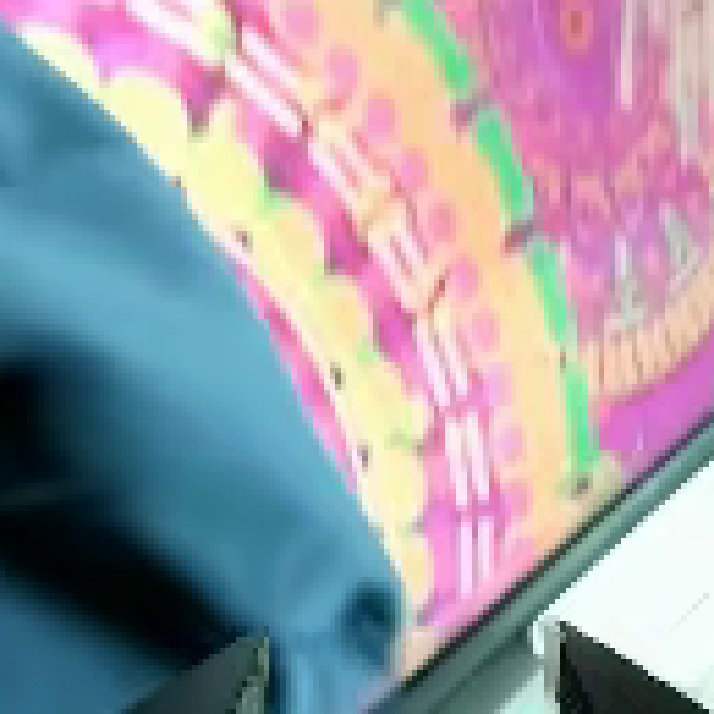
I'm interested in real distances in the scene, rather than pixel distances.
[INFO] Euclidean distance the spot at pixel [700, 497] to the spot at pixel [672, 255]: 0.12 m
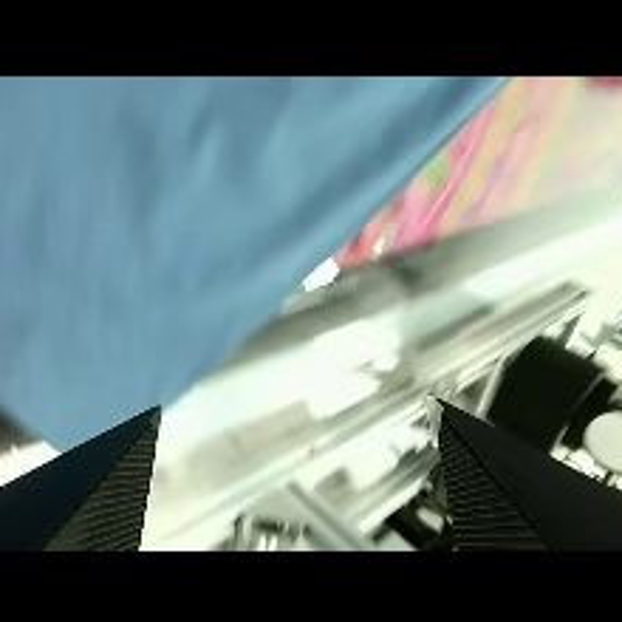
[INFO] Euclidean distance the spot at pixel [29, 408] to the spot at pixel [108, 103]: 0.12 m
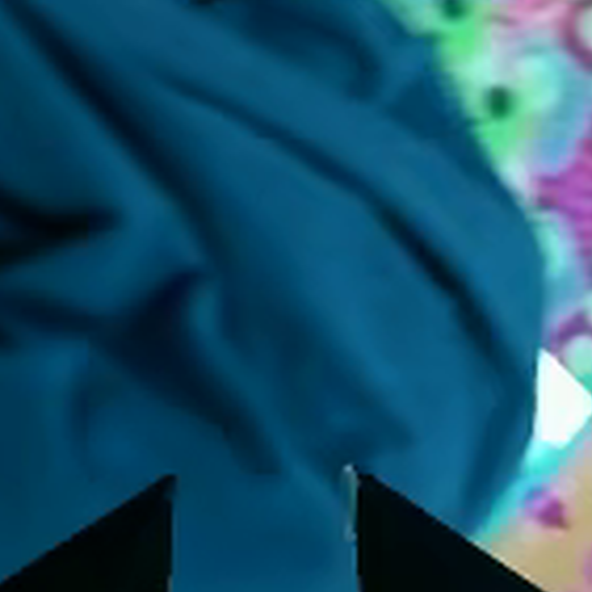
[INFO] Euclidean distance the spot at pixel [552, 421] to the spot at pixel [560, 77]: 0.12 m
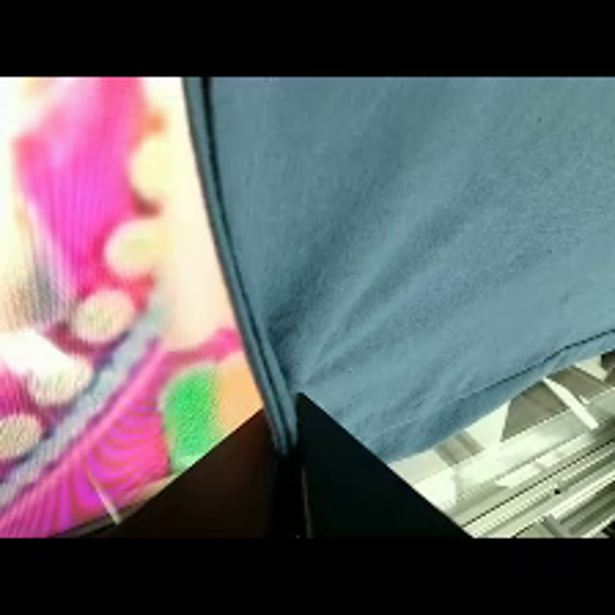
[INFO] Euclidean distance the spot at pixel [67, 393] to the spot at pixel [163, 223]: 0.05 m
